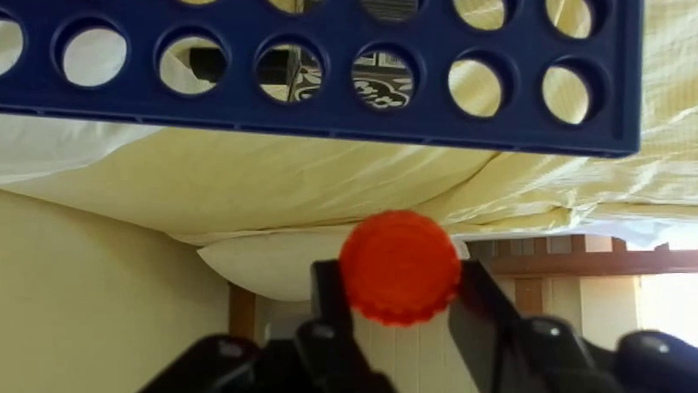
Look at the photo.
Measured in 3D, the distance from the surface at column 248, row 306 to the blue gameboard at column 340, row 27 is 209.5 cm.
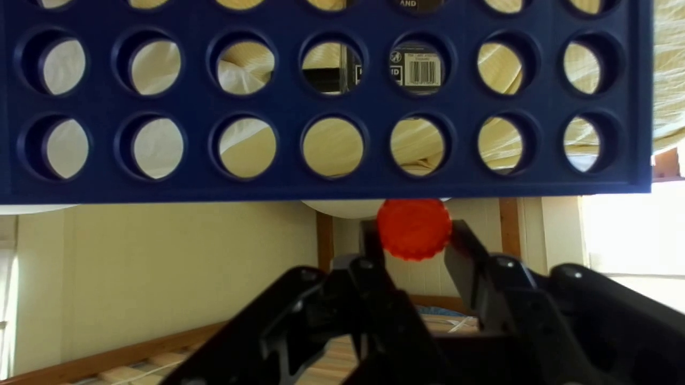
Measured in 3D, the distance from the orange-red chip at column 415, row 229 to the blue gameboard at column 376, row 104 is 5.5 cm.
